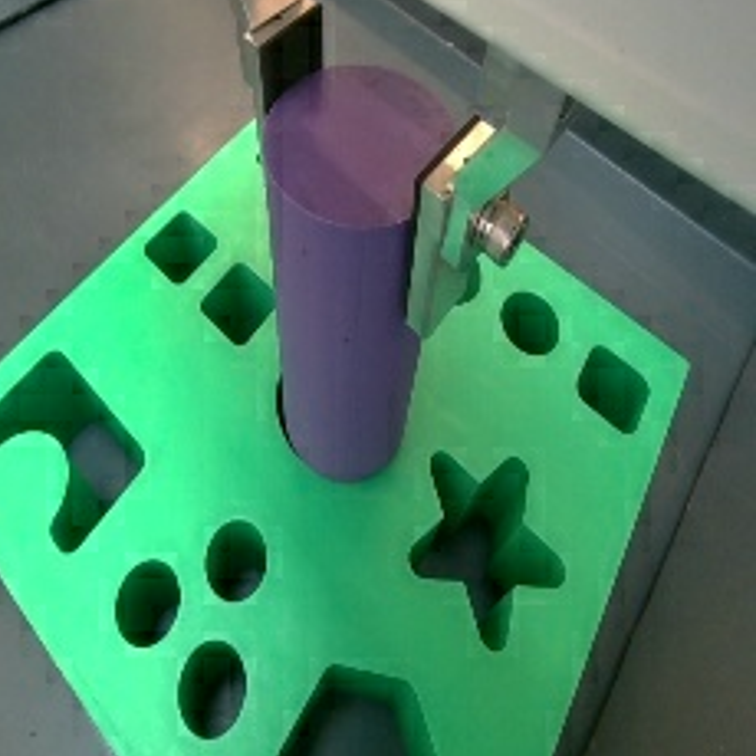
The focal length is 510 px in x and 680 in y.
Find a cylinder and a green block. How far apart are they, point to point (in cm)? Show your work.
Cylinder: at (346, 149), depth ≈ 12.6 cm
Green block: at (461, 593), depth ≈ 17.6 cm
Gap across the image ≈ 10.9 cm
Depth gap = 17.6 - 12.6 = 5.0 cm
Straight-line distance = sqrt(gap across the image^2 + depth gap^2) = sqrt(10.9^2 + 5.0^2) = 12.0 cm
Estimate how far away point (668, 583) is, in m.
0.23
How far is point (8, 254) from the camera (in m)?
0.29
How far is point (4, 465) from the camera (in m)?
0.19
